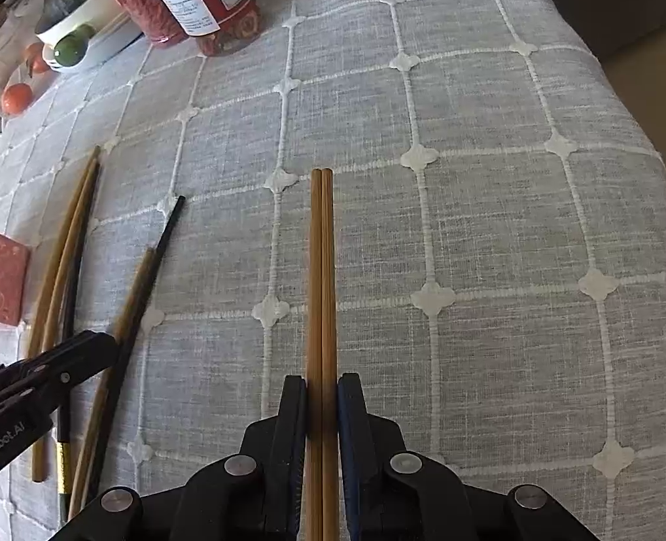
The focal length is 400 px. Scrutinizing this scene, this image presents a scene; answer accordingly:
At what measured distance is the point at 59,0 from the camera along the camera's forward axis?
0.846 ft

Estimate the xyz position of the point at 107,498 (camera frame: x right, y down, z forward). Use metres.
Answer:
(-0.044, 0.044, 0.060)

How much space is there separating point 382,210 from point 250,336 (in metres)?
0.082

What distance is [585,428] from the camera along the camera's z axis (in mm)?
122

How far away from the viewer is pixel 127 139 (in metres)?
0.259

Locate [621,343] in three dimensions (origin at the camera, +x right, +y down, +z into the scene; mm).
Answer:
(114, 28, 128)

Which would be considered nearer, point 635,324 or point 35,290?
point 635,324

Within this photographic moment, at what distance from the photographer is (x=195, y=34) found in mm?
241

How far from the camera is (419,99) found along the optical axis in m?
0.196

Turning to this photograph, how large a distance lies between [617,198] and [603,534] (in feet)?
0.465

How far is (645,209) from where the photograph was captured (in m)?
0.141

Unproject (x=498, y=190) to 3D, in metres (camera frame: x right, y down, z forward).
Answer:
(0.074, -0.036, 0.166)

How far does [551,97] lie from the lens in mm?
172

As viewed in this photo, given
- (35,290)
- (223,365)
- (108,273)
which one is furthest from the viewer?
(35,290)

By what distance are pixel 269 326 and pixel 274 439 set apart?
3.67 inches

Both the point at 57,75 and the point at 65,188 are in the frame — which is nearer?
the point at 65,188

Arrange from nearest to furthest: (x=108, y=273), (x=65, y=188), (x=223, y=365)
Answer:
(x=223, y=365), (x=108, y=273), (x=65, y=188)

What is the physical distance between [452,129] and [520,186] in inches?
1.75

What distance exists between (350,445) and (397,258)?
0.100 m

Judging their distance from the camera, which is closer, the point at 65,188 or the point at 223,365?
the point at 223,365

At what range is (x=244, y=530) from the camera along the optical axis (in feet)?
0.205

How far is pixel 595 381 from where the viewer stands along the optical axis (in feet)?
0.417

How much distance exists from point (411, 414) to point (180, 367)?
0.366 feet
